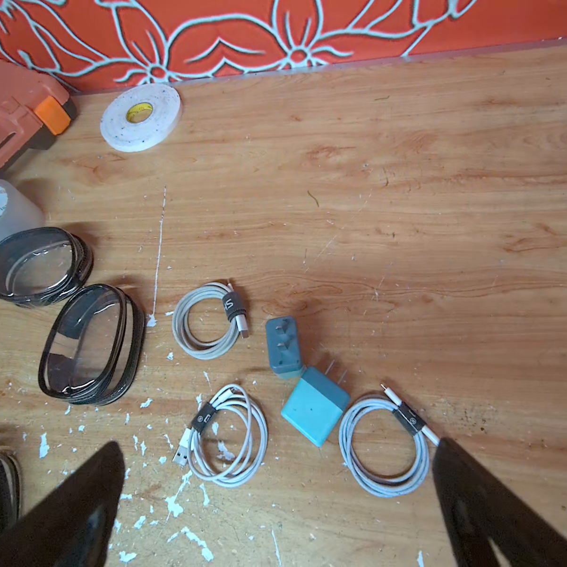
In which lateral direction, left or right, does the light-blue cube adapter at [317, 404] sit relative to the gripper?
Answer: Right.
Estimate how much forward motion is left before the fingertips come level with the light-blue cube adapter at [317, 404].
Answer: 12 cm.
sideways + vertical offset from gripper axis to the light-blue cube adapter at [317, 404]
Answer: Right: 3 cm, down: 11 cm.
